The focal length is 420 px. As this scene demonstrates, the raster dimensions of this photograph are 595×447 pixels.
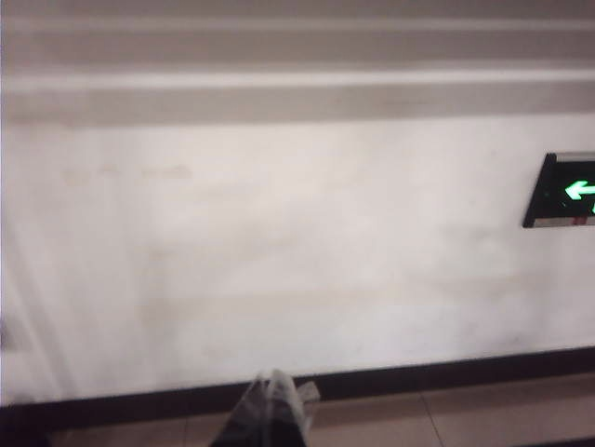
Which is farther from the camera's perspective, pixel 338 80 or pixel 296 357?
pixel 296 357

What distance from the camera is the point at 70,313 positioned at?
33.98 inches

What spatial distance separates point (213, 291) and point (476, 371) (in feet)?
2.465

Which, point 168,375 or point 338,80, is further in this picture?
point 168,375

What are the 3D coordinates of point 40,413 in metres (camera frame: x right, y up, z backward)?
(-0.638, -0.453, -1.017)

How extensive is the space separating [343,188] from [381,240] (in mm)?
154

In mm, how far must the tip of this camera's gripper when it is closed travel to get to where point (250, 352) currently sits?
948

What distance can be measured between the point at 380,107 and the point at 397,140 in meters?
0.070

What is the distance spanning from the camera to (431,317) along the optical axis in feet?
3.331

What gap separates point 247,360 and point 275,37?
2.369 feet

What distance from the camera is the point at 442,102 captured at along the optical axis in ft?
2.358

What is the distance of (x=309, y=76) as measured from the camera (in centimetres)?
66.6

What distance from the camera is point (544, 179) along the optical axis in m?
0.828

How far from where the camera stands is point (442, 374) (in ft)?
3.719

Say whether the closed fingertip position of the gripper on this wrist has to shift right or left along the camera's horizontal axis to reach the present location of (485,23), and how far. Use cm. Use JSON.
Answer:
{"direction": "right", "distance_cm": 28.9}

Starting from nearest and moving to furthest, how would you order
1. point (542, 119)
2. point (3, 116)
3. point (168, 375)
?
point (3, 116)
point (542, 119)
point (168, 375)

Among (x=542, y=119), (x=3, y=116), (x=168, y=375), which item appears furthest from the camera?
(x=168, y=375)

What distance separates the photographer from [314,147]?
0.732 m

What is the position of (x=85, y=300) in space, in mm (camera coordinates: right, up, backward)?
(-441, -151, -849)

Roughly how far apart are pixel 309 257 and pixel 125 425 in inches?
26.22

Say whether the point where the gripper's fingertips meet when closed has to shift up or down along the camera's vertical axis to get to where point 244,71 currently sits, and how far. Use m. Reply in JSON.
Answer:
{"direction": "up", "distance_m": 0.273}

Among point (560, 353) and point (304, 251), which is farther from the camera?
point (560, 353)

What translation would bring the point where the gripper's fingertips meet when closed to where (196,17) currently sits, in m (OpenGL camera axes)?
(-0.145, 0.331, -0.506)

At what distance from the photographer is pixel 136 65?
62.4 cm

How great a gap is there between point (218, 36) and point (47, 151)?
328mm

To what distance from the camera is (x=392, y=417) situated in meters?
1.086

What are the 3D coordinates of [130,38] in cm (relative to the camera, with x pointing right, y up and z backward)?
(-24.9, 26.4, -60.4)
